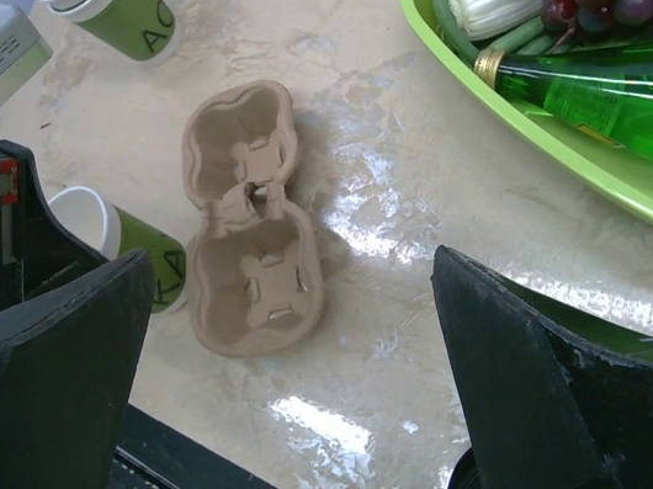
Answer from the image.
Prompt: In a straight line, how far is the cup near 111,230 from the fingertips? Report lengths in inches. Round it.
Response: 8 in

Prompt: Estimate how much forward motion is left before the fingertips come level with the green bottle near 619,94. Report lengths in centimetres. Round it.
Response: 13 cm

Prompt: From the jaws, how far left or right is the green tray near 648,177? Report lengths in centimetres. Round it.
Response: 21 cm to the right

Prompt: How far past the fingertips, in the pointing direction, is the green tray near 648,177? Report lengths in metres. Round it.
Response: 0.11 m

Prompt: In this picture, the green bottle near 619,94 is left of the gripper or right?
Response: Right

